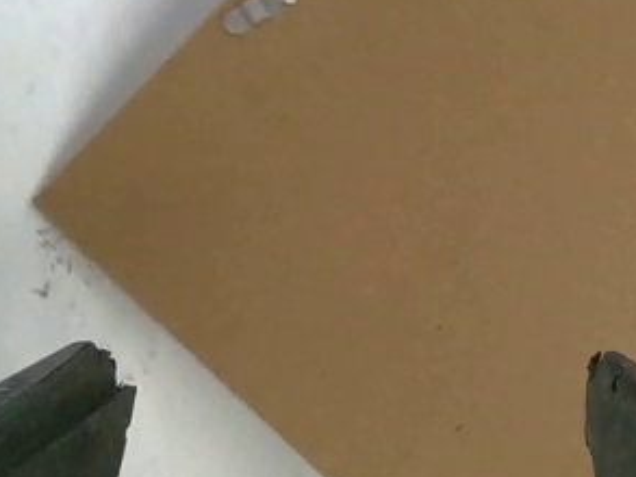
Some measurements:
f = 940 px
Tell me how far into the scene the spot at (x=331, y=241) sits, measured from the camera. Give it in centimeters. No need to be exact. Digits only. 30
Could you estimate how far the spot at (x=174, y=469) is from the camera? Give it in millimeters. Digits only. 351
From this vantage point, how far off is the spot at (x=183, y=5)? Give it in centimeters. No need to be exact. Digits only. 33
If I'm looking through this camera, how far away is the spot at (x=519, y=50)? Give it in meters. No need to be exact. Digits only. 0.30
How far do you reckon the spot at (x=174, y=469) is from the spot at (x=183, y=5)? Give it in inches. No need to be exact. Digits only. 7
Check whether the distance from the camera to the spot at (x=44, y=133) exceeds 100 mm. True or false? true
